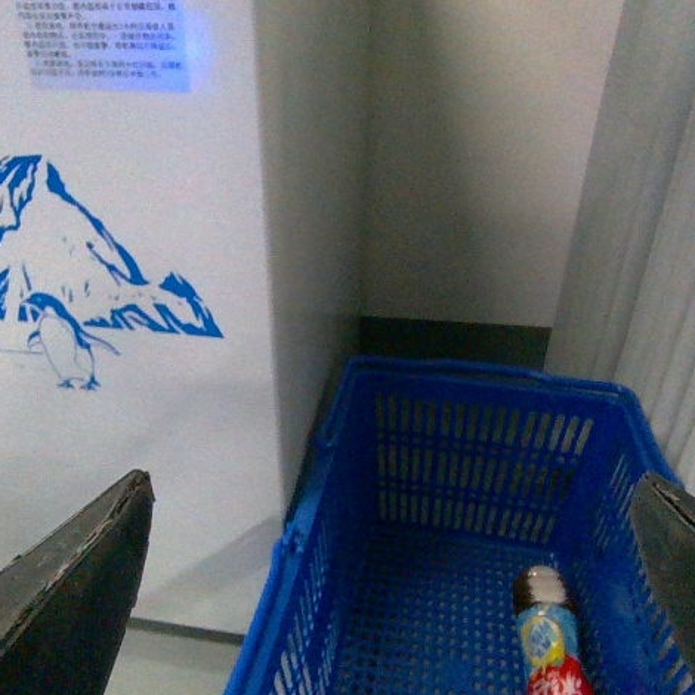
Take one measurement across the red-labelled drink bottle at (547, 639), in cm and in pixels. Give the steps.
Real span ≈ 5.7 cm
Edges: (521, 643), (577, 636)
Span in the image = √((577 − 521)² + (643 − 636)²) = 56 px
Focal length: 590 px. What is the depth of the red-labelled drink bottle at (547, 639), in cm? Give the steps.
Depth = focal length × real span / span in the image = 590 × 5.7 / 56 = 60.1 cm
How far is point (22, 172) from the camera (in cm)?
34.5
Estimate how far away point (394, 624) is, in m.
0.666
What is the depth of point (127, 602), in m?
0.091
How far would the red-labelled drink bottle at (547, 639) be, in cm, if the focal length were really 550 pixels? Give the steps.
Depth = focal length × real span / span in the image = 550 × 5.7 / 56 = 56.0 cm
